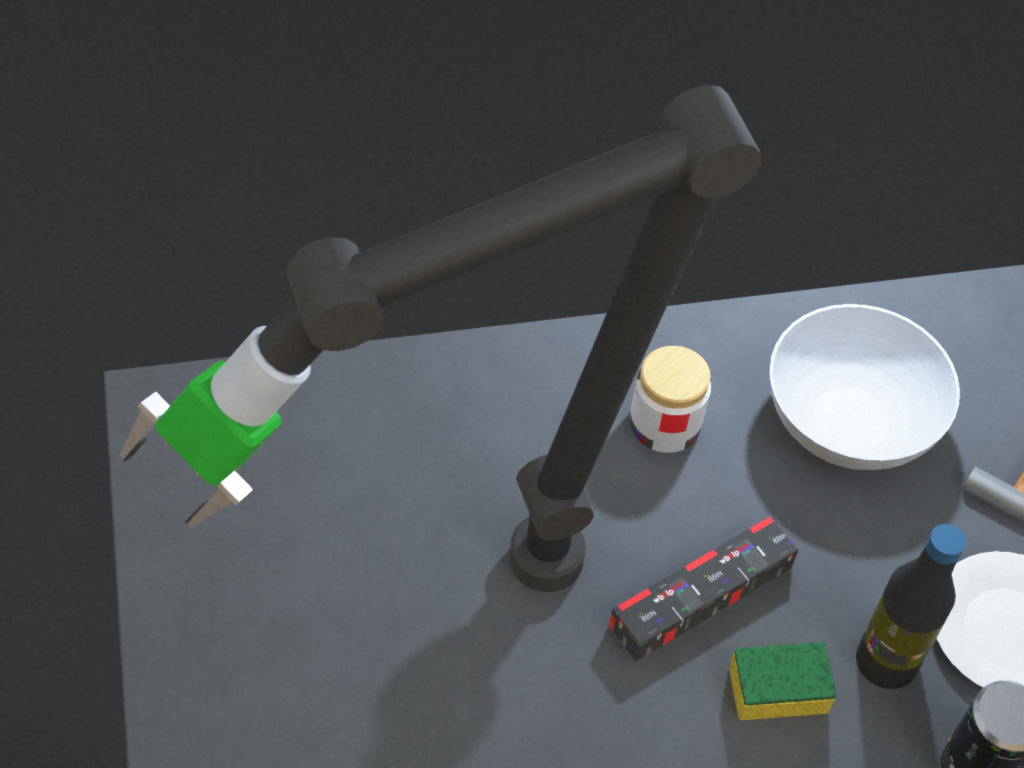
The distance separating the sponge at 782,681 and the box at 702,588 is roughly 0.12 meters.
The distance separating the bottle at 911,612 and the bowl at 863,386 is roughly 0.37 meters.
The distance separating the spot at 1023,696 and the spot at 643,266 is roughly 0.53 meters.
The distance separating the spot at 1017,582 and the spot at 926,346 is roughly 0.26 meters.
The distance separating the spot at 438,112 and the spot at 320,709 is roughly 1.82 meters.
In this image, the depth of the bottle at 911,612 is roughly 1.54 meters.
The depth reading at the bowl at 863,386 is 1.85 meters.
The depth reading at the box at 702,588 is 1.67 meters.
